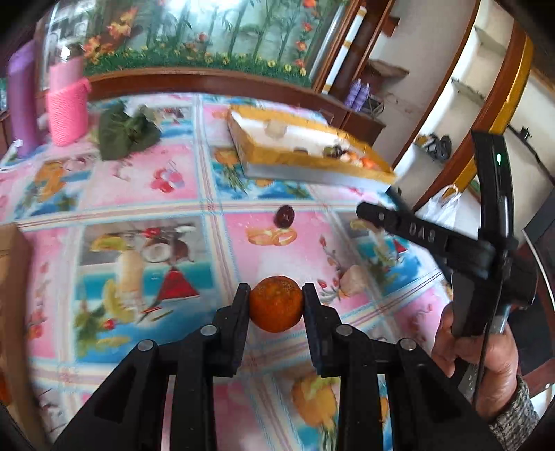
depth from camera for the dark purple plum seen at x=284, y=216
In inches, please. It's roughly 8.5in from the lens.
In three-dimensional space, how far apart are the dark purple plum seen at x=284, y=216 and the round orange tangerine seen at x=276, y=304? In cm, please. About 12.4cm.
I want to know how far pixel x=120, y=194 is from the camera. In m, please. 0.182m from the camera.
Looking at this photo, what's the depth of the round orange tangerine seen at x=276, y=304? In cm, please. 10.4cm, roughly.
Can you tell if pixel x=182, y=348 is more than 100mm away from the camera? Nope.
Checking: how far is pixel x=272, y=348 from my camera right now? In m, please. It's roughly 0.142m from the lens.
